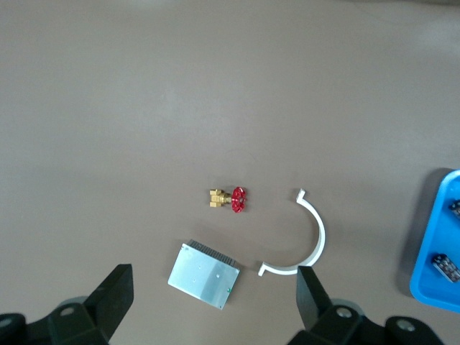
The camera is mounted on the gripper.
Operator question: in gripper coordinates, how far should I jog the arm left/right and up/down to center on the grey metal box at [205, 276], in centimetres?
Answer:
left: 4.7 centimetres, down: 18.4 centimetres
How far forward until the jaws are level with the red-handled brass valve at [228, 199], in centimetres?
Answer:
approximately 40.6 centimetres
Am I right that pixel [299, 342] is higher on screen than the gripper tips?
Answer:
no
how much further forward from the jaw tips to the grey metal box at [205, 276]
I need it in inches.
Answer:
approximately 15.8 inches
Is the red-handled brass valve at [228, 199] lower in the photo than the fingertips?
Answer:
no
